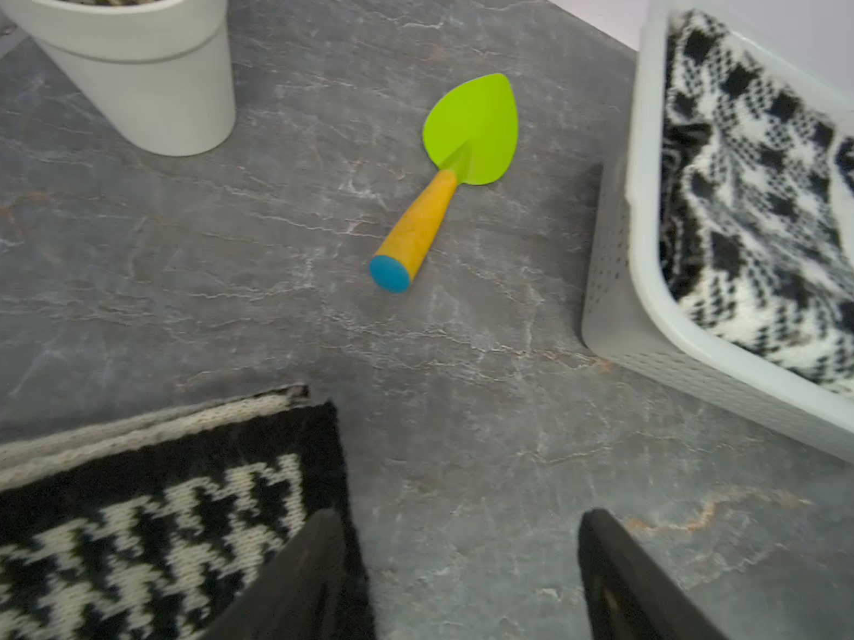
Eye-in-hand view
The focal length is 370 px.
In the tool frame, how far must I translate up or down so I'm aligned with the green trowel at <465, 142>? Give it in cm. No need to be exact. 8 up
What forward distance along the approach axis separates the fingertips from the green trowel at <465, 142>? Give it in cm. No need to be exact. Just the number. 25
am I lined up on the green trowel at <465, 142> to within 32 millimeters No.
